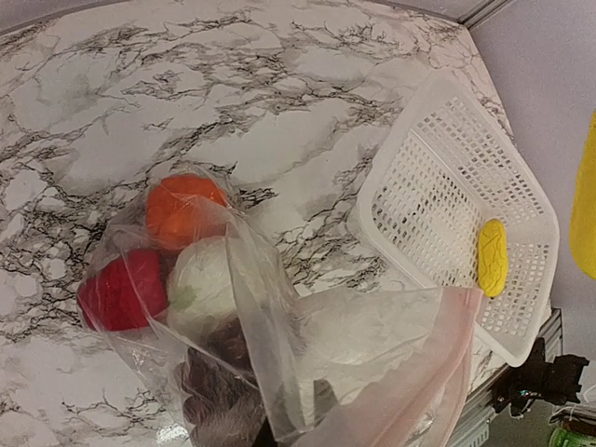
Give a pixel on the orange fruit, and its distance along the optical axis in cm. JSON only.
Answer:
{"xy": [182, 207], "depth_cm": 25.1}

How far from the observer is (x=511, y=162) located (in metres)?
0.384

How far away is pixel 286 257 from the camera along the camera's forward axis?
13.52 inches

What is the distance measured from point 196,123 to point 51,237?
0.203 metres

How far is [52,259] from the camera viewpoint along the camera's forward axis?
252 millimetres

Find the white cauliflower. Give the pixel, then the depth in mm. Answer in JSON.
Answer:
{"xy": [209, 279], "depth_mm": 223}

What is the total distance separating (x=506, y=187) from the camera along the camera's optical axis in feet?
1.372

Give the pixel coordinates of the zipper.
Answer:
[438,372]

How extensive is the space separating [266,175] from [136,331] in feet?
0.697

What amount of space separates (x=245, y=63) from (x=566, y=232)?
69.7cm

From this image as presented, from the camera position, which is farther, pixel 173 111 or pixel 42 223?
pixel 173 111

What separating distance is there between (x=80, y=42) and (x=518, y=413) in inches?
38.29

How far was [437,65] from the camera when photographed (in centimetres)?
49.2

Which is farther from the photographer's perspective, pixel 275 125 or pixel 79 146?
pixel 275 125

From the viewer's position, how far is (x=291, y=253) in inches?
13.62

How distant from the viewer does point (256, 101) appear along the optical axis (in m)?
0.355

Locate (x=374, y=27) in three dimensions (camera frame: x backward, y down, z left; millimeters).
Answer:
(-448, -342, -120)

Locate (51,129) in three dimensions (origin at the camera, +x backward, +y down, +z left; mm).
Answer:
(-262, -112, 283)

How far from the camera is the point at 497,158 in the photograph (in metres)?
0.393

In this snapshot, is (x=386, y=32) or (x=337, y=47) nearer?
(x=337, y=47)
